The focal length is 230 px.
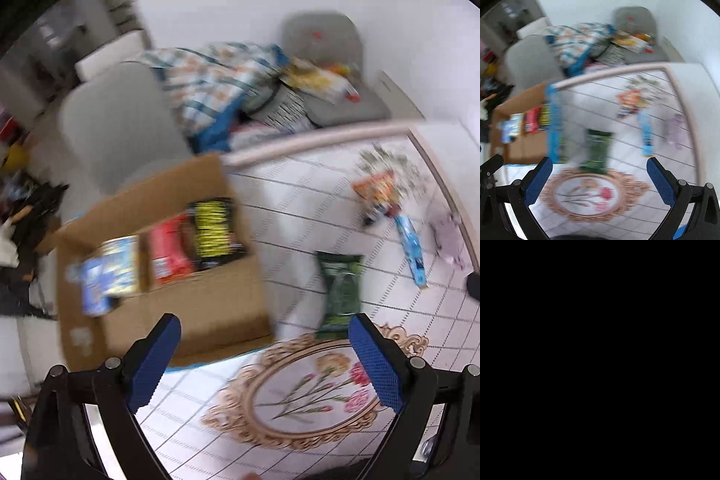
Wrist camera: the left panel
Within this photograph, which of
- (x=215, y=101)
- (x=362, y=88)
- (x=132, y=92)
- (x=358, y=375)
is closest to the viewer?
(x=358, y=375)

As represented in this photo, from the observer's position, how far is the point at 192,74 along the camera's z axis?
716mm

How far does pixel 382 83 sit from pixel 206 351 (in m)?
1.207

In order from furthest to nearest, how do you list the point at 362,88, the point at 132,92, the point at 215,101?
the point at 362,88
the point at 215,101
the point at 132,92

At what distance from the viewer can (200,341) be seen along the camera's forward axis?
1.028 ft

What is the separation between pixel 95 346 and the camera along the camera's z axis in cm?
31.6

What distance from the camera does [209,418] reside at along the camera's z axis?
283 millimetres

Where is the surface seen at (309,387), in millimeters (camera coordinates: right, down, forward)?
(99, 221, 277)

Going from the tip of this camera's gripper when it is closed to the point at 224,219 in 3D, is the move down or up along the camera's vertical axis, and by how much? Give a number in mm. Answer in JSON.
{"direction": "up", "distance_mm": 73}

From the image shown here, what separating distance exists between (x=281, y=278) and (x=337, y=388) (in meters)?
0.201

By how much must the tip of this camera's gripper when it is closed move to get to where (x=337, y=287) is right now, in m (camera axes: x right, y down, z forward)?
(0.118, 0.021, 0.150)

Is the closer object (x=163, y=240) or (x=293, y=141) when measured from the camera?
(x=163, y=240)

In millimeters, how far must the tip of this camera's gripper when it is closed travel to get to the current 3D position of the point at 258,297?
198

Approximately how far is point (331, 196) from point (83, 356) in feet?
1.670

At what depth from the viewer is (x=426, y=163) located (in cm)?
34.9

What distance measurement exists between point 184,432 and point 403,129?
0.774 m

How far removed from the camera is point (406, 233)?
0.300m

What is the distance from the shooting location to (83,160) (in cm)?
64.0

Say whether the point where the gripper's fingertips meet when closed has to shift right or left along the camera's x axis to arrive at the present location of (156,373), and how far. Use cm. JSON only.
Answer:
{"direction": "left", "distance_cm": 5.0}

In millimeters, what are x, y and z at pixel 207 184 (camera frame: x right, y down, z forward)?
(-51, -86, 343)

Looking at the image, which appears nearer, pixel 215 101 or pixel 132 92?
pixel 132 92

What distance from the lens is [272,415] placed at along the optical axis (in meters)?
0.271

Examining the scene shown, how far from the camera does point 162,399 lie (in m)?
0.303

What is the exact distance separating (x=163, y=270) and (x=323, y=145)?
36.5 centimetres

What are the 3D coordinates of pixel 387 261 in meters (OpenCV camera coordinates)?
(0.239, 0.034, 0.311)

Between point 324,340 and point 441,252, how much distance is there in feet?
0.882

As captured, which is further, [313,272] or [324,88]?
[324,88]
